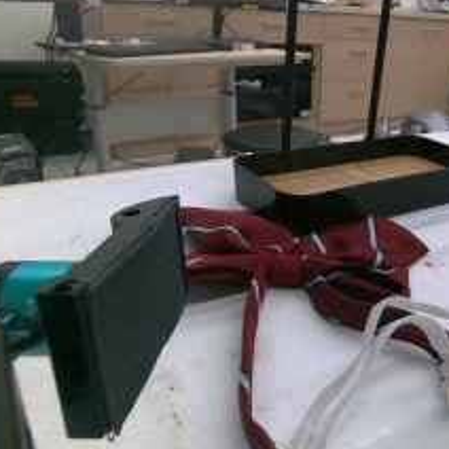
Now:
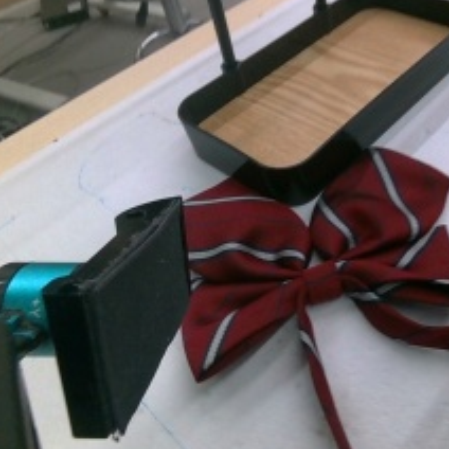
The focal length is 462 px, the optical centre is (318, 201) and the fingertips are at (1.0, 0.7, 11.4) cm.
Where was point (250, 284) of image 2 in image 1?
[232, 254]
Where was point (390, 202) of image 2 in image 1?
[367, 241]
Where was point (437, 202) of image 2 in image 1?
[407, 255]
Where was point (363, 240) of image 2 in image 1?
[333, 251]
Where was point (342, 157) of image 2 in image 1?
[342, 216]
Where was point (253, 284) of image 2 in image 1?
[233, 254]
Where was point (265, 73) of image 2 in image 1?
[311, 167]
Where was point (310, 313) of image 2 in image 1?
[269, 290]
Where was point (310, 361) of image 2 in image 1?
[247, 302]
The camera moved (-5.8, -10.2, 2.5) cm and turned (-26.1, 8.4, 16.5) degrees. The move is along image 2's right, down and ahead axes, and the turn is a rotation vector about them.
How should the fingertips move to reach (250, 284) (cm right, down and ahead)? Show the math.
Match in image 1: (232, 254)
Lens distortion: small
With the camera's turn undone = (232, 254) rotated by (26.1, -8.4, -16.5) degrees = (142, 73)
Shift in y = 73 - 284 = -211 px
Pixels from centre = 73 - 201 = -128 px
Depth = (focal length * move down - pixels from centre * move ahead) / shift = (462 * (-10.2) - (-128) * 2.5) / (-211) = (-4712.4 - (-320)) / (-211) = -4392.4 / (-211) = 20.8 cm
Right of the camera = (x - centre x) * depth / focal length = (250 - 318) * 20.8 / 462 = -3.1 cm
Down from the camera = (y - centre y) * depth / focal length = (284 - 201) * 20.8 / 462 = 3.7 cm
From the fingertips = (right, down, depth) - fingertips = (-3.1, 3.7, 20.8) - (1.0, 0.7, 11.4) = (-4.1, 3.0, 9.4) cm
If I closed now, would that point be between the fingertips? no
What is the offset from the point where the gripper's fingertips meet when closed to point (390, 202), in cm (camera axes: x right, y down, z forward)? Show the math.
Match in image 1: (367, 241)
Lens distortion: small
With the camera's turn undone = (367, 241) rotated by (26.1, -8.4, -16.5) degrees = (278, 18)
Shift in y = 18 - 202 = -184 px
Pixels from centre = 18 - 201 = -183 px
Depth = (focal length * move down - pixels from centre * move ahead) / shift = (462 * (-10.2) - (-183) * 2.5) / (-184) = (-4712.4 - (-457.5)) / (-184) = -4254.9 / (-184) = 23.1 cm
Right of the camera = (x - centre x) * depth / focal length = (390 - 318) * 23.1 / 462 = 3.6 cm
Down from the camera = (y - centre y) * depth / focal length = (202 - 201) * 23.1 / 462 = 0.1 cm
From the fingertips = (right, down, depth) - fingertips = (3.6, 0.1, 23.1) - (1.0, 0.7, 11.4) = (2.6, -0.6, 11.7) cm
If I closed now, would that point be between the fingertips? no
